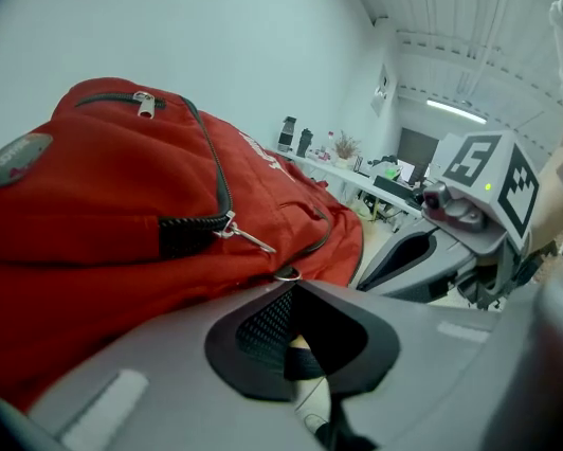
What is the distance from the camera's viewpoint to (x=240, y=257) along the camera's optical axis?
0.300ft

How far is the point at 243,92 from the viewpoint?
0.75 metres

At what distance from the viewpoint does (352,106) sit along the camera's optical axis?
1419 millimetres

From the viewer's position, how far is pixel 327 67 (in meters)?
0.98

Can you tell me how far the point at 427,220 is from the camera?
13.8cm

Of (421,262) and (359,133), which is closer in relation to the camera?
(421,262)

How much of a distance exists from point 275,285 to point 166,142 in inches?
4.79

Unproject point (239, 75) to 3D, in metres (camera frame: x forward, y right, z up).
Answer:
(0.670, -0.251, 0.844)

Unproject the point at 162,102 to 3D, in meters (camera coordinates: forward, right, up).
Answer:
(0.106, -0.116, 0.113)

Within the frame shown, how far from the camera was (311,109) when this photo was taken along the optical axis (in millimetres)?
1162

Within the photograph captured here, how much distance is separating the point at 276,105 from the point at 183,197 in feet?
3.94

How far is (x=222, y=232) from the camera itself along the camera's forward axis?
8.1 centimetres

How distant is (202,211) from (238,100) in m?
1.02

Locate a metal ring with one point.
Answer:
(286, 275)

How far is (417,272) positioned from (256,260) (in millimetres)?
127

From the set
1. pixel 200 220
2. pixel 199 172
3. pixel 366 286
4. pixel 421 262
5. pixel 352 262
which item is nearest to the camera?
pixel 200 220

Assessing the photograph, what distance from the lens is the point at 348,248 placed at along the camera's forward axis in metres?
0.20

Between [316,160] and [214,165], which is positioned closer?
[214,165]
